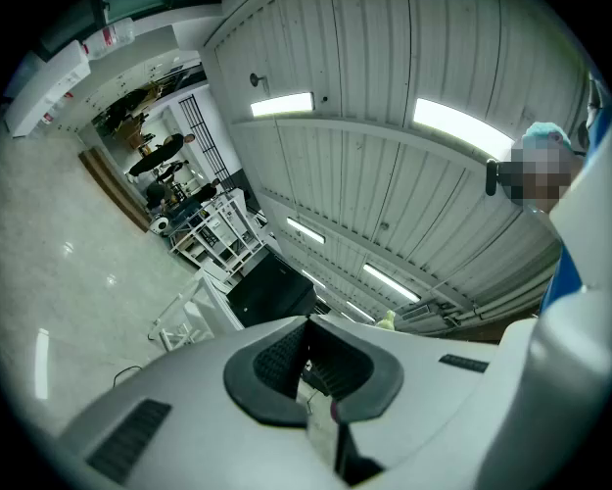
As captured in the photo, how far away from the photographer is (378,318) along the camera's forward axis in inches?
186.79

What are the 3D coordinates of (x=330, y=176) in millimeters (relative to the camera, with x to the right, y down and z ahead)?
(403, -1125, 2300)

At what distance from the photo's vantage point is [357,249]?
318.8cm

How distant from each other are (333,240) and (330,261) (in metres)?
1.163

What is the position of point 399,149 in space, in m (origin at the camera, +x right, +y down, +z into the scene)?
(1.027, -1.058, 1.310)

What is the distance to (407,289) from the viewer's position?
2282mm

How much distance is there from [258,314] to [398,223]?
2.184 meters

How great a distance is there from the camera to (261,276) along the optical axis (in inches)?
38.92

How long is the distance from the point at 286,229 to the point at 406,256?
3.718m

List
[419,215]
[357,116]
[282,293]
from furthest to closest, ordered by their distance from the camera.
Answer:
[419,215] → [357,116] → [282,293]

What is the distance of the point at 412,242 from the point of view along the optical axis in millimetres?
2031

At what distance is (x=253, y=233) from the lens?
433.6 cm

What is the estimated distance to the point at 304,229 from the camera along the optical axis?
3.432 m

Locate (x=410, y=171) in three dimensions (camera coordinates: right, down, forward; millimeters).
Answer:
(1202, -851, 1388)

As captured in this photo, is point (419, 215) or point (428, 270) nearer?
point (419, 215)

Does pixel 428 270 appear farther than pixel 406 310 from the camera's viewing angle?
No

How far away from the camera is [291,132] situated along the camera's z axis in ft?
6.878

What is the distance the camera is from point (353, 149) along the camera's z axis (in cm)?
168.5

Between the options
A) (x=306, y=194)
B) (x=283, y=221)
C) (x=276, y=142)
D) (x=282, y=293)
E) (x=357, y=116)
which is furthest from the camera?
(x=283, y=221)

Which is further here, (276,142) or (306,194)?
(306,194)

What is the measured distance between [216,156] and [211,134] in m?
1.090

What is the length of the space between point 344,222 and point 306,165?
4.306 ft

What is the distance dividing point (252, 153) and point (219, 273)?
10.558ft
